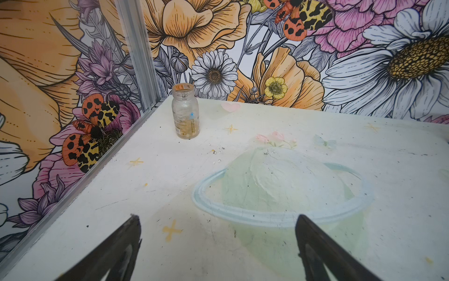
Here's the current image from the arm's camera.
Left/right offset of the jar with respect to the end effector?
62 mm to the left
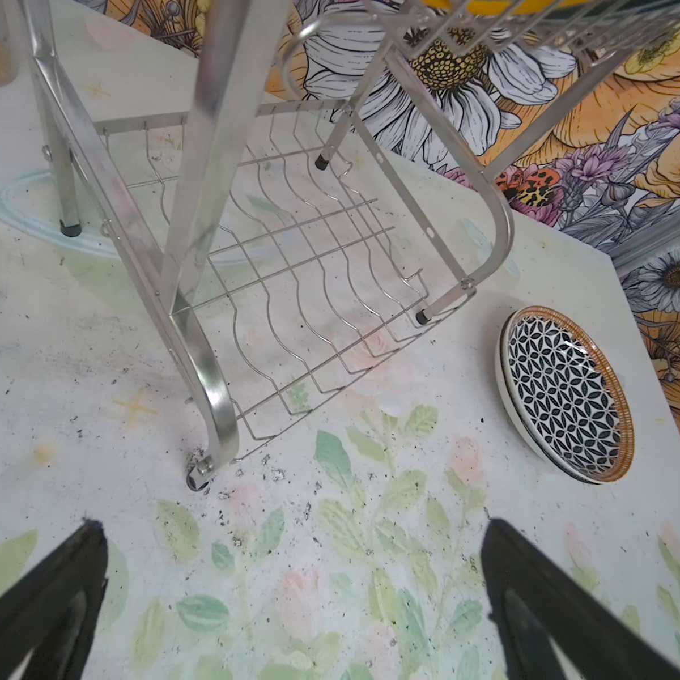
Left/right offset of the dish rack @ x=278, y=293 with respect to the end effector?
21 mm to the left
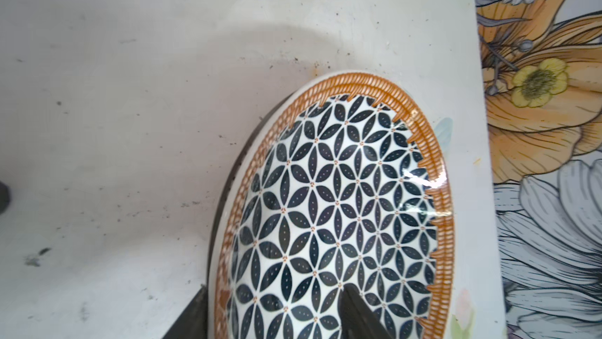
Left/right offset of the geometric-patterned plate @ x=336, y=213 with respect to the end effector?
42 mm to the right
